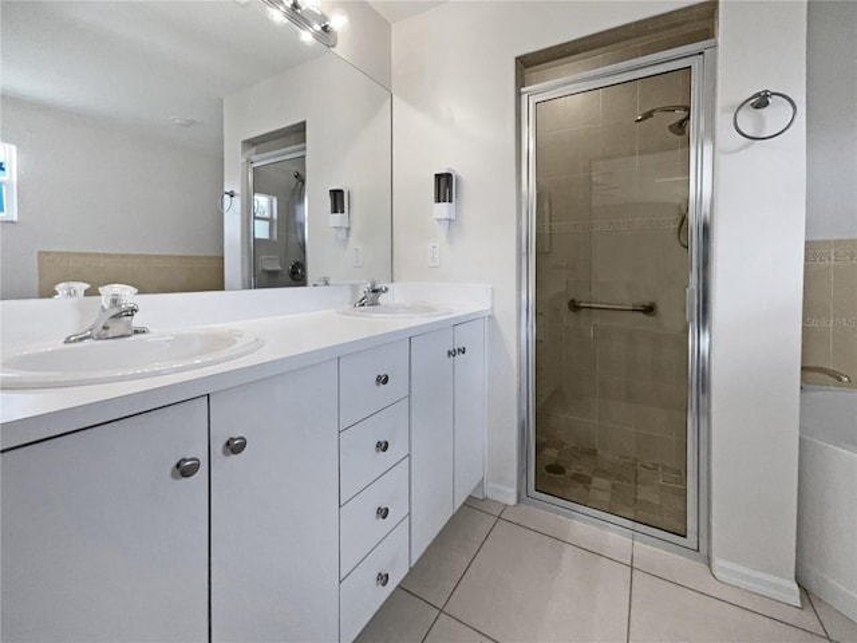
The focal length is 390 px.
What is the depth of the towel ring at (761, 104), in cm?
120.1
